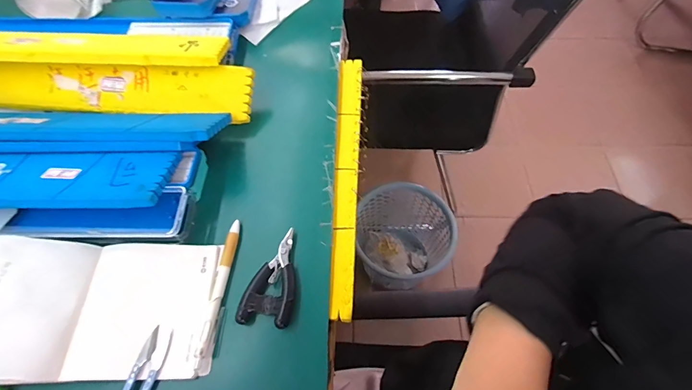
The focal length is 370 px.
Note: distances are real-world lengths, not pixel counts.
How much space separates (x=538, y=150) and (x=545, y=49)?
821 millimetres

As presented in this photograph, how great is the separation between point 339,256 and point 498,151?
1182 mm

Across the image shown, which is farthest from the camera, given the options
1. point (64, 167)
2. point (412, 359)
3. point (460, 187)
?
point (460, 187)

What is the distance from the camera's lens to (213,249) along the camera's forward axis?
1.278 feet

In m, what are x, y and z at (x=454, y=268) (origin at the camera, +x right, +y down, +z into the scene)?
(0.351, 0.238, 1.207)

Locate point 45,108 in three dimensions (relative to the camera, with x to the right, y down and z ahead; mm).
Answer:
(-379, -109, 471)

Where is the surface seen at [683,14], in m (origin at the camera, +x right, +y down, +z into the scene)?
(1.776, -0.949, 1.968)

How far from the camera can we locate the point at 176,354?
0.34m

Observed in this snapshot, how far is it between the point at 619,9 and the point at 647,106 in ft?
1.87

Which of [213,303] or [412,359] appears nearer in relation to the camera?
[213,303]

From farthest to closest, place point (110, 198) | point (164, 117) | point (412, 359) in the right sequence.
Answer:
1. point (412, 359)
2. point (164, 117)
3. point (110, 198)

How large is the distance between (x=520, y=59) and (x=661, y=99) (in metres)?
1.61

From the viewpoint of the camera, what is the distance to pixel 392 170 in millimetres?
1376

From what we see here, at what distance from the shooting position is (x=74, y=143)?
412 millimetres

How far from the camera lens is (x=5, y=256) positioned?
1.122ft

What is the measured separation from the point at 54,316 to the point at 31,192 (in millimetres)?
120

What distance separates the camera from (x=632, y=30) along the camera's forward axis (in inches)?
74.50

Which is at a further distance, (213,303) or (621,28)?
(621,28)

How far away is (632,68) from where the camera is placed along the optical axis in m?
1.82

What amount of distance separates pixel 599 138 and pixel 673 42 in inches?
24.20

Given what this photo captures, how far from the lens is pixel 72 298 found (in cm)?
35.9

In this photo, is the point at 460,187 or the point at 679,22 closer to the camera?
the point at 460,187

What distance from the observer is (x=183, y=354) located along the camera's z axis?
34.0 cm
